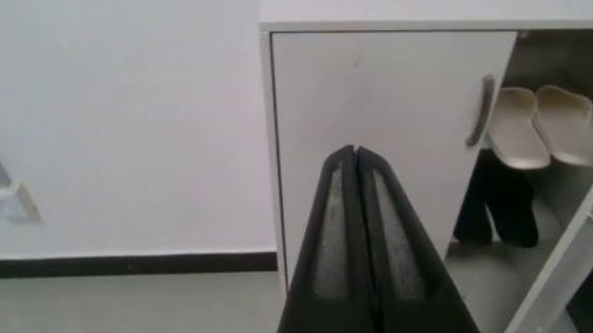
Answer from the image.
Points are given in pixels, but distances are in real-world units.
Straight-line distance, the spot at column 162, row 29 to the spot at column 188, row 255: 57.2 cm.
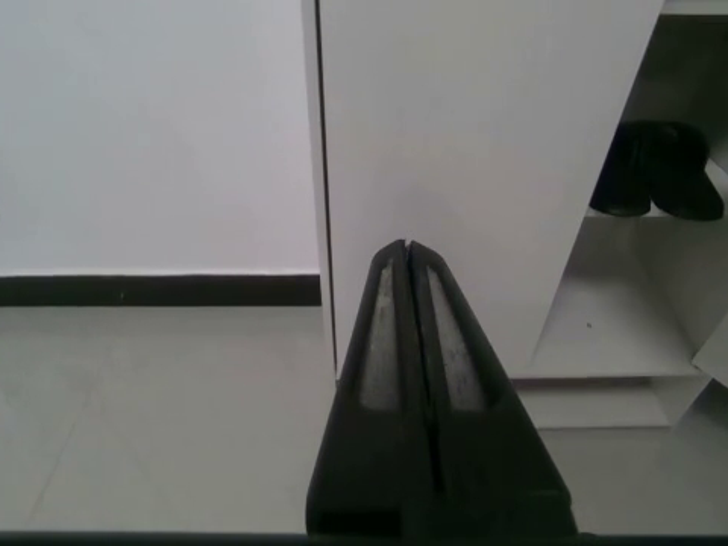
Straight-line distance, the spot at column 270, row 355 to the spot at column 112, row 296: 31.7 cm.
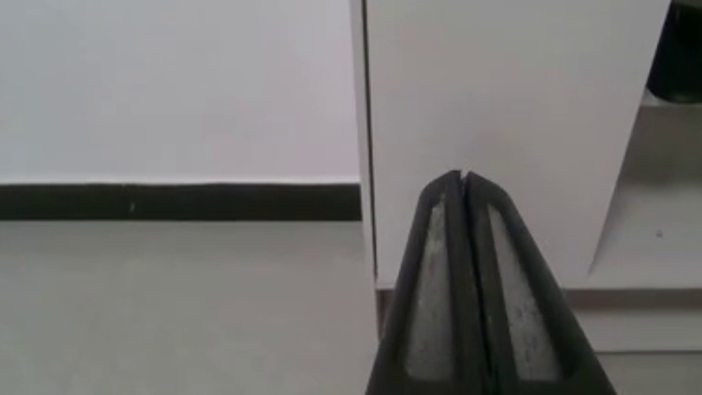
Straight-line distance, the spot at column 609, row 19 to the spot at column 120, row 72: 65.3 cm.
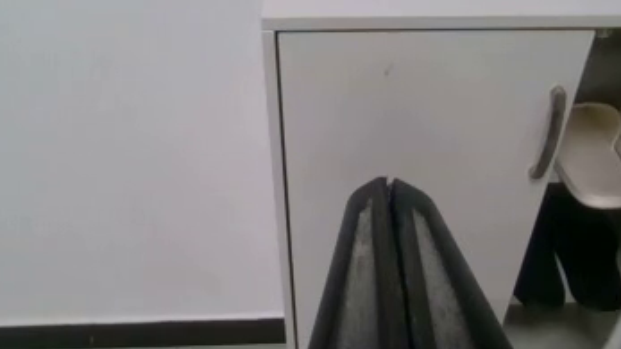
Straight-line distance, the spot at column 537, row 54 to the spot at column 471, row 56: 5.4 cm.
